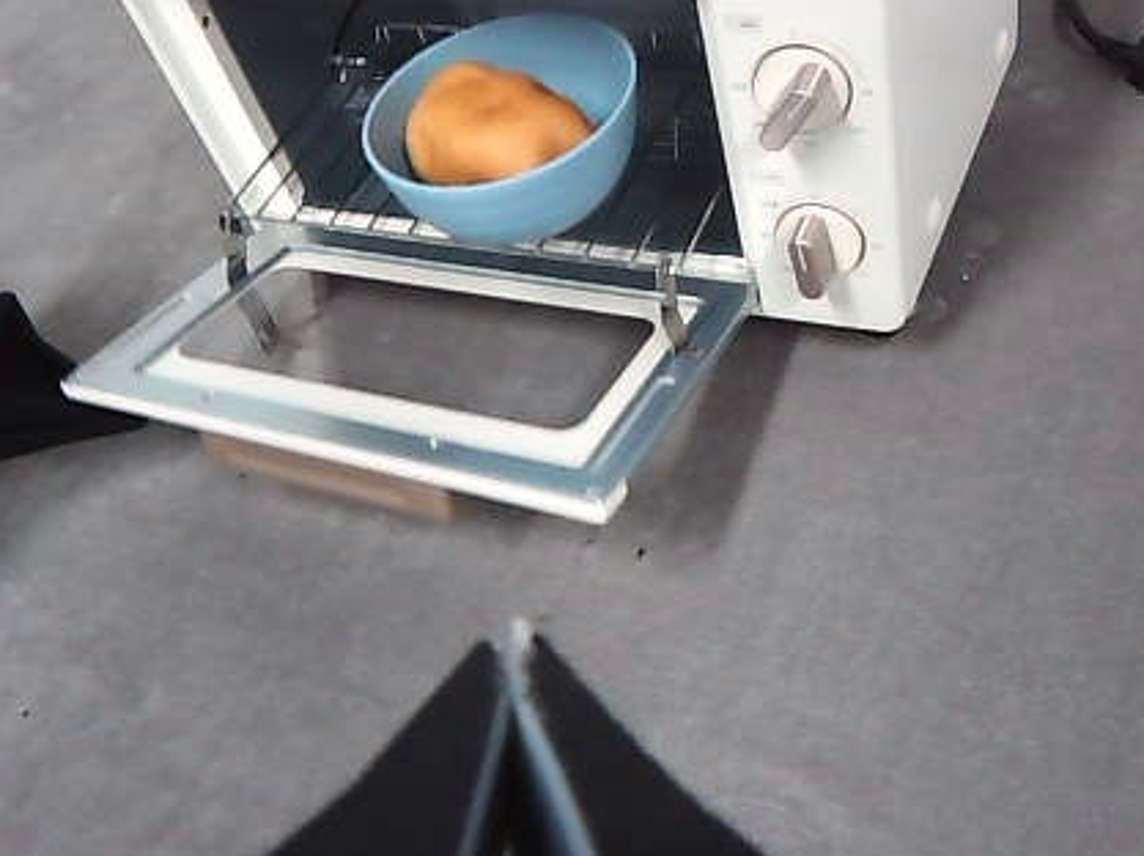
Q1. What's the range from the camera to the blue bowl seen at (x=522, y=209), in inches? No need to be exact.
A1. 20

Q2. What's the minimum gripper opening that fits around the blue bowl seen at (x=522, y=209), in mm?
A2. 122

